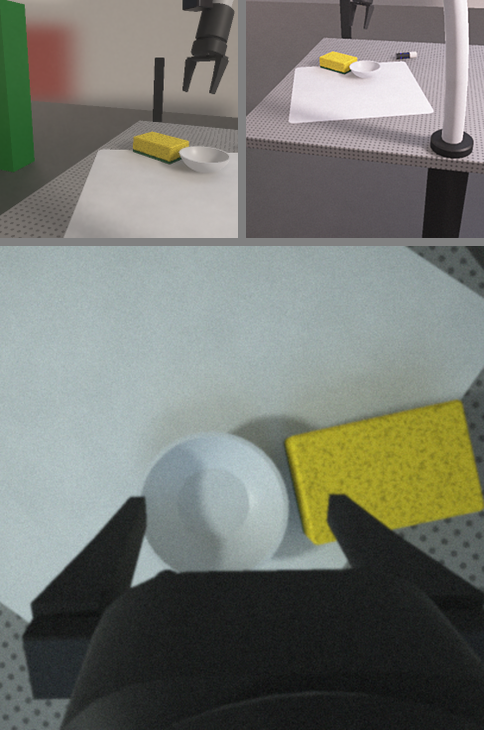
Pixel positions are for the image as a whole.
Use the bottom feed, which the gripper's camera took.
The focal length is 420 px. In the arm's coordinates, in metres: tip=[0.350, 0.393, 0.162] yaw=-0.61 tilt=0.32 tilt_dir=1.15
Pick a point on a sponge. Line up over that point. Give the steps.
Sponge: pixel (388, 469)
Spot straight below the gripper: (234, 483)
Error right in the image ≈ 0.092 m
Error up in the image ≈ 0.010 m
Image right, in the arm's axes = (cos(yaw), sin(yaw)) = (cos(-0.61), sin(-0.61)) = (0.820, -0.573)
Image up, in the arm's axes = (-sin(yaw), cos(yaw)) = (0.573, 0.820)
Move = error right × image right + error up × image up = 0.092 × (0.820, -0.573) + 0.010 × (0.573, 0.820) = (0.081, -0.045) m
Goal = tip + move = (0.350, 0.393) + (0.081, -0.045) = (0.431, 0.348) m
Distance to move = √(0.081² + (-0.045)²) = 0.093 m
Lined up before moving (within 0.02 m)? 0.093 ≥ 0.02, so no
